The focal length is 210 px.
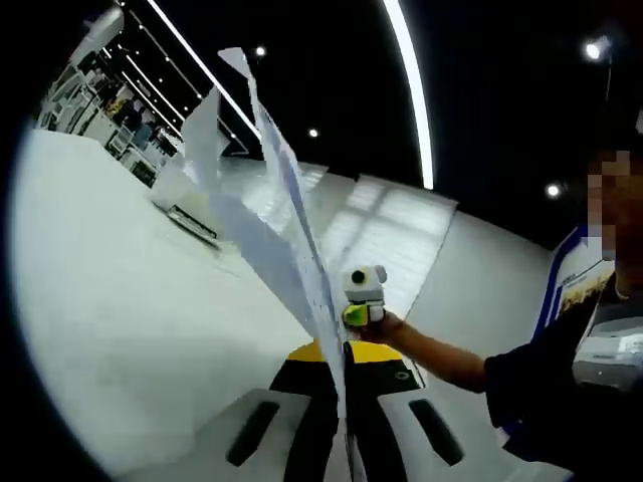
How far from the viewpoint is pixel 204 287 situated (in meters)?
0.299

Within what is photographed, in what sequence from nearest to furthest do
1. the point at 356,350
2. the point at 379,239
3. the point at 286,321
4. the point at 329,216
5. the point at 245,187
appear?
the point at 356,350 < the point at 286,321 < the point at 379,239 < the point at 329,216 < the point at 245,187

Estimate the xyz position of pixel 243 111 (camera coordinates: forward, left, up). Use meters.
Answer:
(3.151, 1.804, 2.435)

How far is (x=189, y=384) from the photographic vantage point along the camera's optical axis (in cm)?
9.8

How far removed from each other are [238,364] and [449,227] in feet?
9.305

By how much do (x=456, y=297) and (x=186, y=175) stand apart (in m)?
2.564

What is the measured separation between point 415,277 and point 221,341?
250.2 centimetres

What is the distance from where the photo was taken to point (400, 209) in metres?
2.950

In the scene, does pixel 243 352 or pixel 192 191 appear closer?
pixel 243 352

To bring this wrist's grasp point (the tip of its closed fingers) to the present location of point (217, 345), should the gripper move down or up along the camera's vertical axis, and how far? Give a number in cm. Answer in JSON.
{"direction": "down", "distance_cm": 6.1}

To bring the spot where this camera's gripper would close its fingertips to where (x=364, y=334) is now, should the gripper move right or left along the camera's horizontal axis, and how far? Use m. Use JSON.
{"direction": "right", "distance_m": 0.047}

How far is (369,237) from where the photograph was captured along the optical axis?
2.914 metres

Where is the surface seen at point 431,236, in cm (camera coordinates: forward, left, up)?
(259.1, -120.2, 6.3)

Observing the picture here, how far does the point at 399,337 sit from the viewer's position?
1.238 ft

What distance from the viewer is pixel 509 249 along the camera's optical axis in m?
2.053

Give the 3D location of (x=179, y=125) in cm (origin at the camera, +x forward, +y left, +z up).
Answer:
(411.0, 464.1, 337.0)

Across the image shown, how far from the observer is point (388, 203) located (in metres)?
3.071

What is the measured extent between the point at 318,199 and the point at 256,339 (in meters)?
3.450

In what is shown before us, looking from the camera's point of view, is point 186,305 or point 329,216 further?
point 329,216

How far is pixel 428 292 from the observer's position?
2.265 m

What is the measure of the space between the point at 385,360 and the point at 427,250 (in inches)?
105.88

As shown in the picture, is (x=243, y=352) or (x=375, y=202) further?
(x=375, y=202)

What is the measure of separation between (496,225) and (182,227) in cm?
314.2

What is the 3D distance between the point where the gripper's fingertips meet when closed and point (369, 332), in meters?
0.263

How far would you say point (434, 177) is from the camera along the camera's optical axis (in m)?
2.472

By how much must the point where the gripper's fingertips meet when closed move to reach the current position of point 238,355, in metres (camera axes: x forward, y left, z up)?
(0.065, 0.108, -0.075)

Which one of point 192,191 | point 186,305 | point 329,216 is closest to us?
point 186,305
